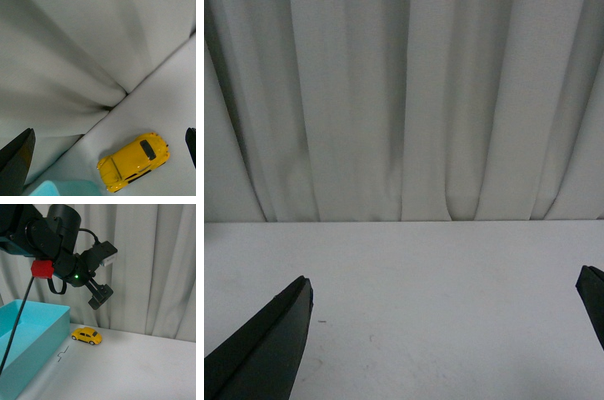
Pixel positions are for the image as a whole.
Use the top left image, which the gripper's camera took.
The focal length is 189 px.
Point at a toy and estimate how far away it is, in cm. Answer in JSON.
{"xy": [134, 161], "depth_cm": 23.8}
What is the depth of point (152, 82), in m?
0.299
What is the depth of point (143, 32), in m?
0.183
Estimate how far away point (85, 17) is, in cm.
12.4
